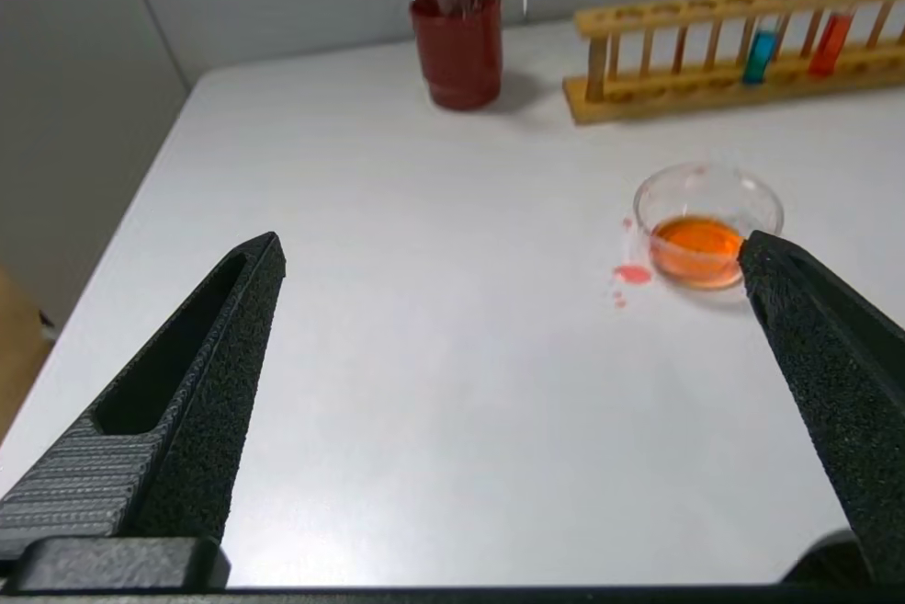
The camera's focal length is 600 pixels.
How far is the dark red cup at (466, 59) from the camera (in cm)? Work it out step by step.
Physical size ≈ 9.9 cm
Opposite edges: (454, 1), (476, 107)
Size in pixels = sqrt((476 - 454)^2 + (107 - 1)^2) = 108 px
Distance from the camera = focal length * physical size / size in pixels = 600 * 9.9 / 108 = 55.0 cm
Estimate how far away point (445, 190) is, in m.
0.463
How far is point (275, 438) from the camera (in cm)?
32.8
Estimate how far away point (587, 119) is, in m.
0.505
